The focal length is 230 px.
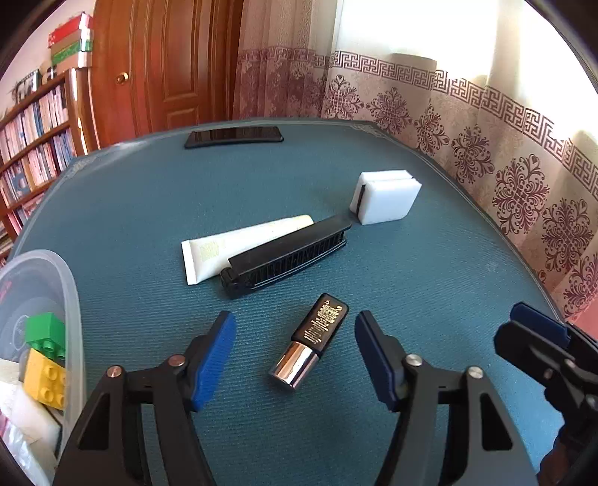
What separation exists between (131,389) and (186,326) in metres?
0.071

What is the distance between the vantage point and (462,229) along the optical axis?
23.4 centimetres

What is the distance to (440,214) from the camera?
0.816 feet

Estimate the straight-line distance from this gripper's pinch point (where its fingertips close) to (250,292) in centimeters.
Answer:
3.6

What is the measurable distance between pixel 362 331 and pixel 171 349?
110mm

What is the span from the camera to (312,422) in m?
0.098

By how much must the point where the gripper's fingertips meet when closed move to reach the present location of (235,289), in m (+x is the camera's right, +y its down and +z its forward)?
(-0.037, -0.014, 0.008)

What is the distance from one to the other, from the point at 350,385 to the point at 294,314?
0.187 feet

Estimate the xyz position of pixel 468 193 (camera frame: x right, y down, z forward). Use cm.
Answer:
(31.4, -11.2, 31.9)

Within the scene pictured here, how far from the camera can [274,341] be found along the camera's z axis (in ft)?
0.426

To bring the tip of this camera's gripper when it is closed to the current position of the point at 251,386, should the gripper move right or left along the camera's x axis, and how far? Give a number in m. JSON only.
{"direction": "left", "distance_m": 0.023}

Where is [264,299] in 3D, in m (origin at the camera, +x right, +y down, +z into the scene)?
(-0.020, 0.029, 0.149)

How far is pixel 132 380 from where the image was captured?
0.062m

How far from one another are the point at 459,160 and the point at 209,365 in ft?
1.575

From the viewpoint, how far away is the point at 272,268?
0.148 metres

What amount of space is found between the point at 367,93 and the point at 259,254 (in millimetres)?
572

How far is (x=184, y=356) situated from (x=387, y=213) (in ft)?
0.668

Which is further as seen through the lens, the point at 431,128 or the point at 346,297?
the point at 431,128

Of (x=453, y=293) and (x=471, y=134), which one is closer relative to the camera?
(x=453, y=293)

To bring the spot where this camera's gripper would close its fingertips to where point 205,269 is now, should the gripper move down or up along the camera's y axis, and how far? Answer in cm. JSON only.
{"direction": "up", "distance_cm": 2.5}

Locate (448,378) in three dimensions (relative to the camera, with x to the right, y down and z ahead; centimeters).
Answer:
(5.9, 4.7, 6.4)

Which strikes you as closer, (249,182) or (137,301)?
(137,301)

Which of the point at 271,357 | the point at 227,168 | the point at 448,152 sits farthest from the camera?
the point at 448,152

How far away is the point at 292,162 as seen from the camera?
0.293 meters

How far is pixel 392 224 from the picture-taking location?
219 mm

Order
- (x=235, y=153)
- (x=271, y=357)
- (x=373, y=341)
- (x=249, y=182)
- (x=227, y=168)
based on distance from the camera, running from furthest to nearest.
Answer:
(x=235, y=153) → (x=227, y=168) → (x=249, y=182) → (x=271, y=357) → (x=373, y=341)

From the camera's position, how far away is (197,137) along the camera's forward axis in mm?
331
